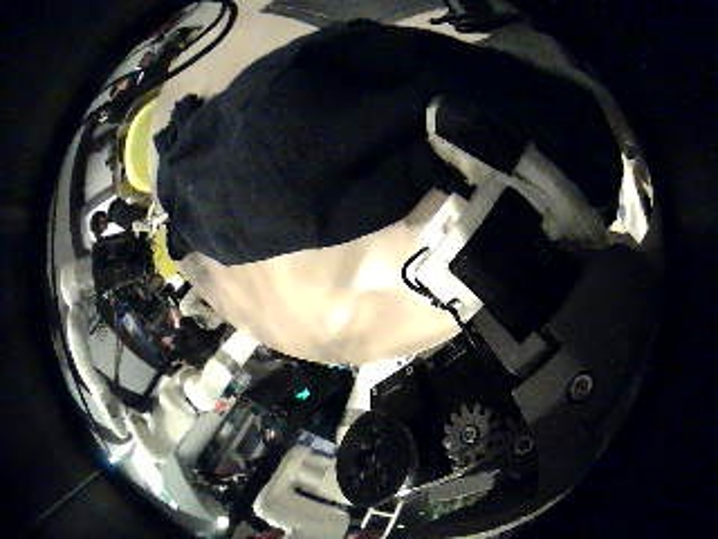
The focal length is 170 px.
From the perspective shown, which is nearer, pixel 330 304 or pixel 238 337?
pixel 330 304

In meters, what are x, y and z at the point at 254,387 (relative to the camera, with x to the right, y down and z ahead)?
(-0.340, 0.422, 0.448)

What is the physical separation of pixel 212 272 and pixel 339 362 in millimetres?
346

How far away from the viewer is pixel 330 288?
0.705 feet

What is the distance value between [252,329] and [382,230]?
1.333 ft

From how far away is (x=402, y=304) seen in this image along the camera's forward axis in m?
0.192

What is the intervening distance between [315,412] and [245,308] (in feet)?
1.140

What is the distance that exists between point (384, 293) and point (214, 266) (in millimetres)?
352

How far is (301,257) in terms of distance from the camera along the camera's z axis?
20.5 cm

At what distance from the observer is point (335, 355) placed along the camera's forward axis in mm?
299

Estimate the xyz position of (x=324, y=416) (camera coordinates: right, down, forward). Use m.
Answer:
(-0.080, 0.421, 0.365)

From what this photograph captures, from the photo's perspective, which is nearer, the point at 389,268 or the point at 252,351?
the point at 389,268

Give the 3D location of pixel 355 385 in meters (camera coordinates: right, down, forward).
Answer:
(0.006, 0.280, 0.343)

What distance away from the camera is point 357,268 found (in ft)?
0.615

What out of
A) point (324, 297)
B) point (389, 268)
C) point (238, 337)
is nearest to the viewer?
point (389, 268)

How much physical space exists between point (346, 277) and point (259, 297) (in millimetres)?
194

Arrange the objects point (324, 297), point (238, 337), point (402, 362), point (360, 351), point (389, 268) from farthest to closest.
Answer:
point (238, 337) > point (402, 362) > point (360, 351) > point (324, 297) > point (389, 268)

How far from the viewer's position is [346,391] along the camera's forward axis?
0.435 m

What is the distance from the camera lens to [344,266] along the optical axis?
0.192 metres

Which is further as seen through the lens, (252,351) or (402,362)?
(252,351)

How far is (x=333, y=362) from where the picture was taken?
318mm

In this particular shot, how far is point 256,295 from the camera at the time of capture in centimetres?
28.6

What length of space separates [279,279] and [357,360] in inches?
7.82
